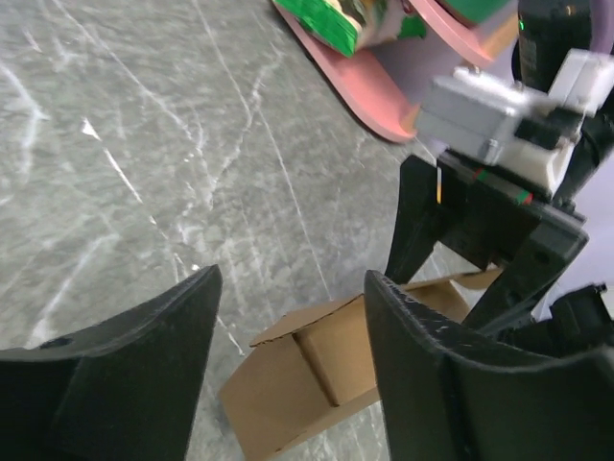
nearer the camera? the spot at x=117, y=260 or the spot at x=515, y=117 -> I'd say the spot at x=515, y=117.
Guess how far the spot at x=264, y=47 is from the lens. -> Roughly 23.1 inches.
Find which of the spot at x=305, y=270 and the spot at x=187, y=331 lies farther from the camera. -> The spot at x=305, y=270.
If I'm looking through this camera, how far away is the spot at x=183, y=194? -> About 14.4 inches from the camera.
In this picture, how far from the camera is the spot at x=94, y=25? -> Depth: 16.2 inches.
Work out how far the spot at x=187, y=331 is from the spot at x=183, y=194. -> Just about 10.8 inches.
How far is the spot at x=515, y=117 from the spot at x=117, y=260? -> Best guess: 11.3 inches.
